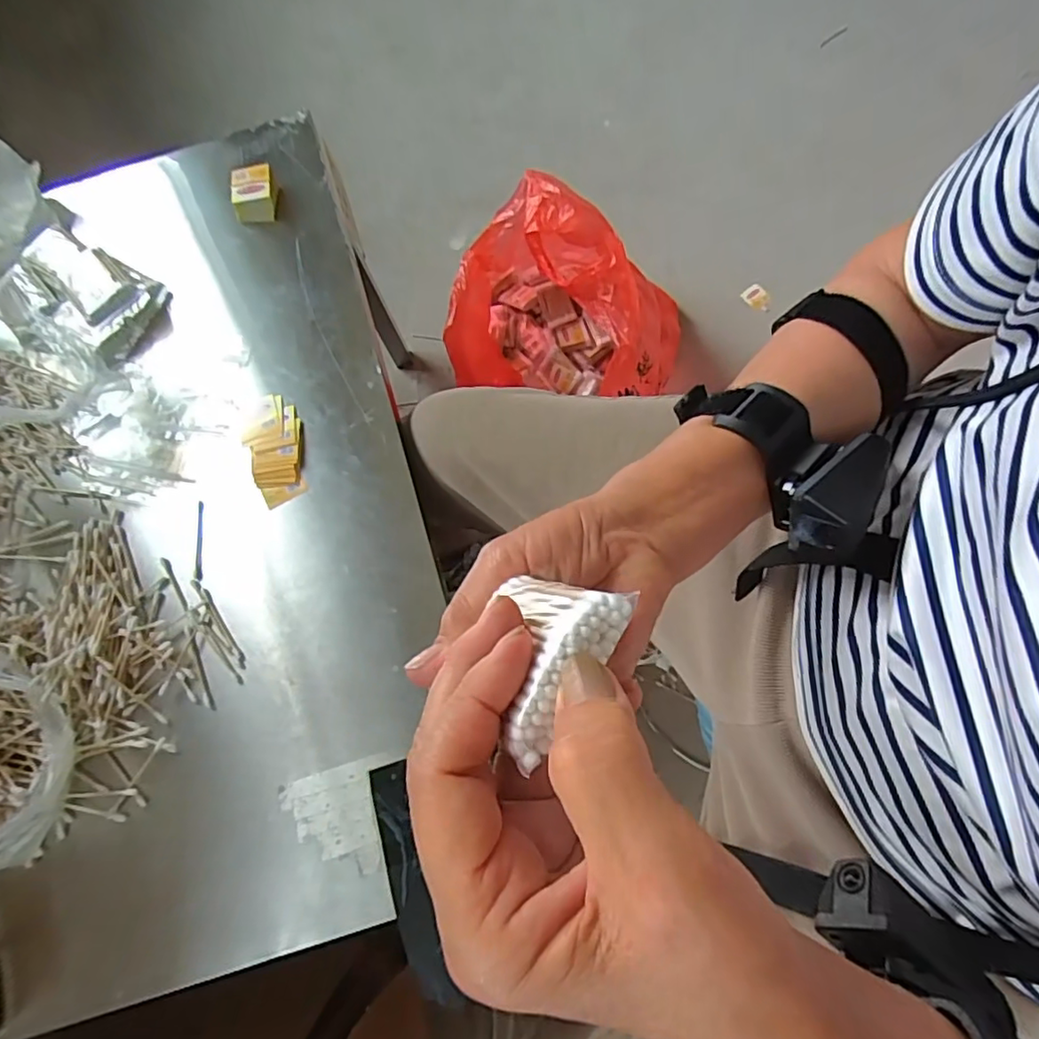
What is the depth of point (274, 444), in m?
0.53
